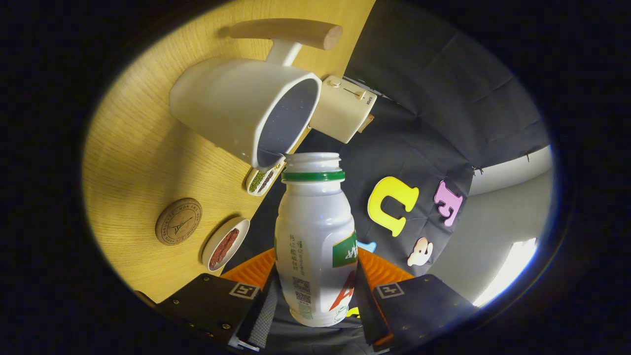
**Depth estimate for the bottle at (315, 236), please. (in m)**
0.084 metres

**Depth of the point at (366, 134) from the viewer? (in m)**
0.794 metres

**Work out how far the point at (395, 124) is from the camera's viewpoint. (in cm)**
81.4 centimetres

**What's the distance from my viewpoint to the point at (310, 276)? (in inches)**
3.3 inches

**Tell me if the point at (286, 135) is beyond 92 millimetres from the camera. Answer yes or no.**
yes

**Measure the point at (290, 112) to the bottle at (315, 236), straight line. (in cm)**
11.3 centimetres

